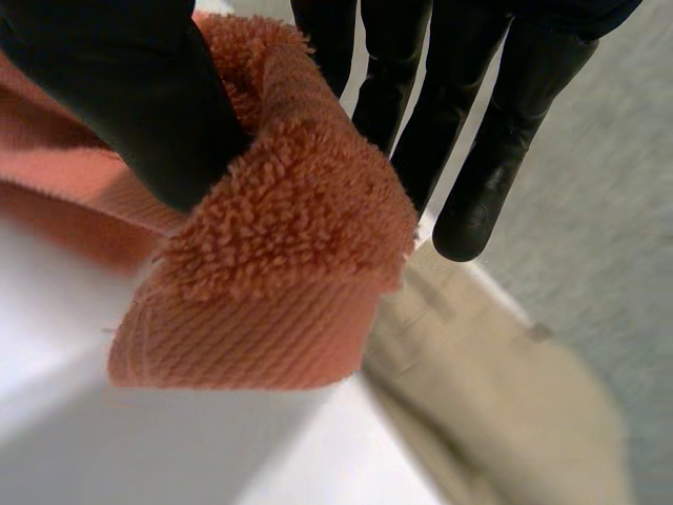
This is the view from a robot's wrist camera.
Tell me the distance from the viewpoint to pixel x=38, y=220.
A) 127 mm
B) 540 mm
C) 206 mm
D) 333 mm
C
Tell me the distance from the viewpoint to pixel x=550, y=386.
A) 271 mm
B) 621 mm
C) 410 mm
A
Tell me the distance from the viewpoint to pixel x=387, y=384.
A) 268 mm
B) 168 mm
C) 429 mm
A
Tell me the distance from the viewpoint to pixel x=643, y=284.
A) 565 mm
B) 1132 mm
A
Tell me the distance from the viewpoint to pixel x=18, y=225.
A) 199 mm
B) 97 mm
A
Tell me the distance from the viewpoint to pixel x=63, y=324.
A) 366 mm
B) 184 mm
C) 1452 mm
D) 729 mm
B
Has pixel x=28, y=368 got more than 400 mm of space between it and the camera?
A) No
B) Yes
A
